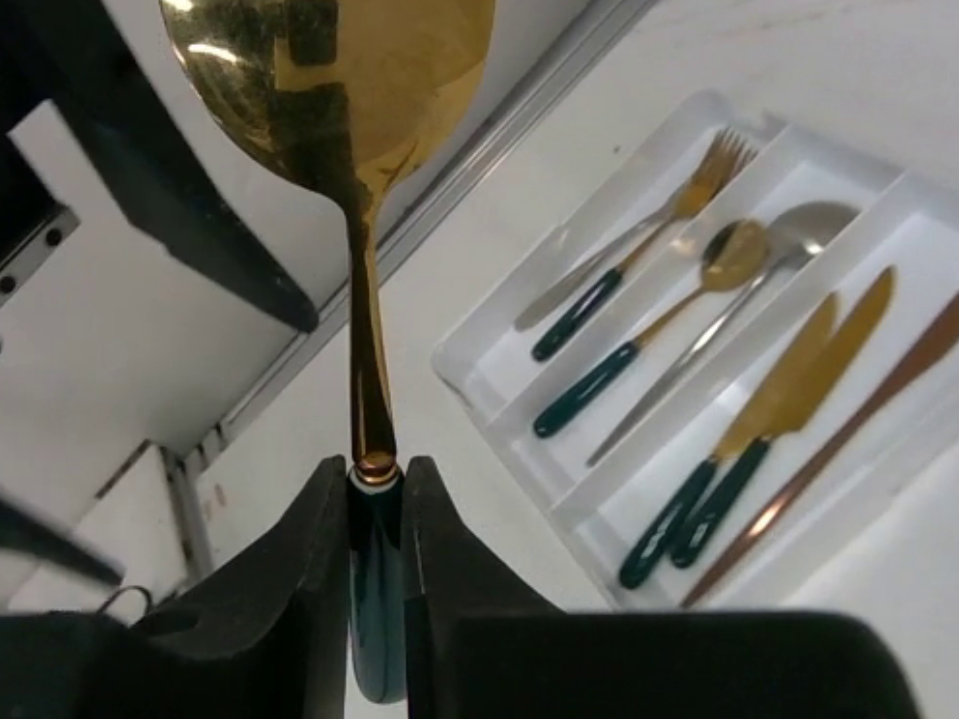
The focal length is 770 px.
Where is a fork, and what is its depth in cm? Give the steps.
Location: (729, 155)
Edges: (532, 350), (742, 140)
Apparent span = √((742 − 532)² + (350 − 140)²) = 297 px
Actual span ≈ 19.4 cm
Distance = focal length × actual span / apparent span = 770 × 19.4 / 297 = 50.3 cm
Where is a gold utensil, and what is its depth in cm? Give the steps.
Location: (735, 254)
Edges: (560, 430), (762, 228)
Apparent span = √((762 − 560)² + (430 − 228)²) = 286 px
Actual span ≈ 17.1 cm
Distance = focal length × actual span / apparent span = 770 × 17.1 / 286 = 46.0 cm
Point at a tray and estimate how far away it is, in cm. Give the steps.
Location: (950, 242)
Edges: (553, 524), (921, 177)
Apparent span = √((921 − 553)² + (524 − 177)²) = 506 px
Actual span ≈ 26.7 cm
Distance = focal length × actual span / apparent span = 770 × 26.7 / 506 = 40.6 cm
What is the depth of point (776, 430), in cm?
40.0
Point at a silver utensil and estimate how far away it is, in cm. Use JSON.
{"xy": [799, 234], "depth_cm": 43.6}
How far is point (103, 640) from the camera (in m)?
0.03
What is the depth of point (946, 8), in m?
0.46
